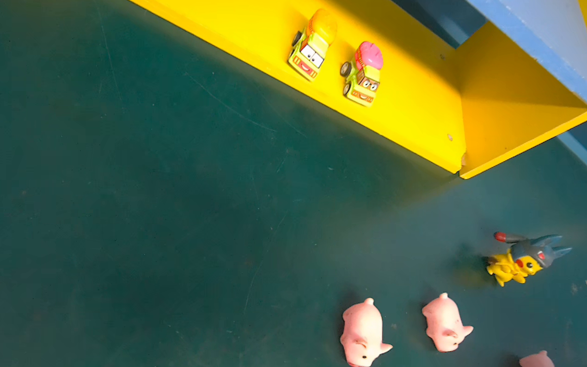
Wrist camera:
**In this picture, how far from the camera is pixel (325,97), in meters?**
About 0.319 m from the camera.

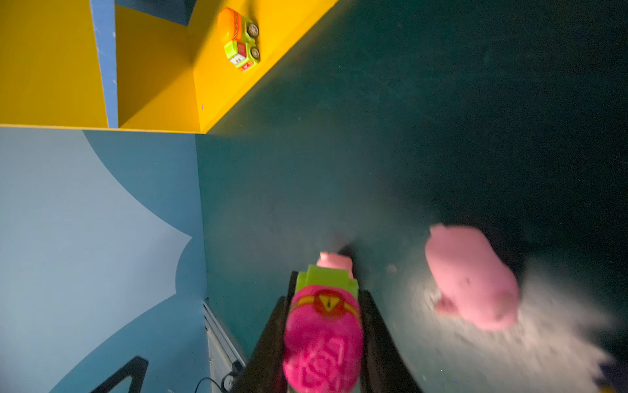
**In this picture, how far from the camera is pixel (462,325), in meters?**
About 0.124 m from the camera.

